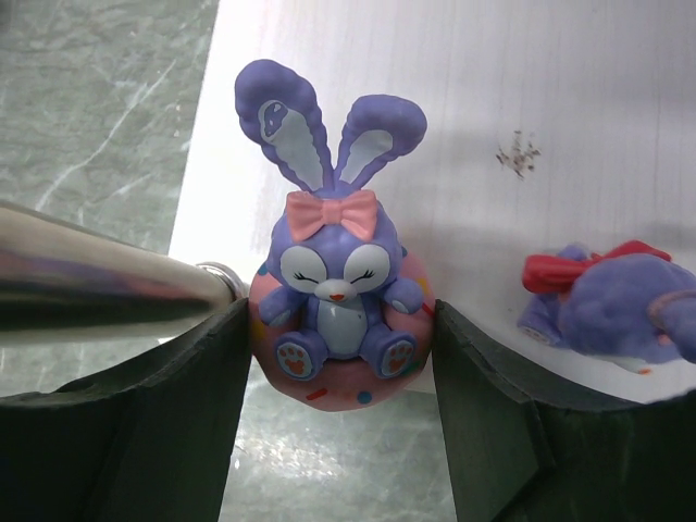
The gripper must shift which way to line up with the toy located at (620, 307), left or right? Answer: right
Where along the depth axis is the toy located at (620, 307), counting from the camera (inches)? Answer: 4.0 inches
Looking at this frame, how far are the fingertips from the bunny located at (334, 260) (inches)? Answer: 1.7 inches
